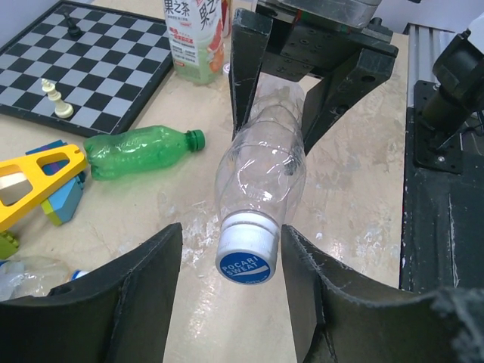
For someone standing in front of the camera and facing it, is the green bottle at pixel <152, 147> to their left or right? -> Right.
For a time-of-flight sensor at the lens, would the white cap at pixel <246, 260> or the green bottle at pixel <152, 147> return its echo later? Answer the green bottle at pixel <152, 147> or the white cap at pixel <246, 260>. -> The green bottle.
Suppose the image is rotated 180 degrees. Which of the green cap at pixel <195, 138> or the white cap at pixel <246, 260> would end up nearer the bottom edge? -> The green cap.
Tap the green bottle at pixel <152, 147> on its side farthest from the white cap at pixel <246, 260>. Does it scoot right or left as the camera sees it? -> Right.
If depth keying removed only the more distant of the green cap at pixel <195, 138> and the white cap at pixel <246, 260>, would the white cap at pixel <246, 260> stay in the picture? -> Yes.
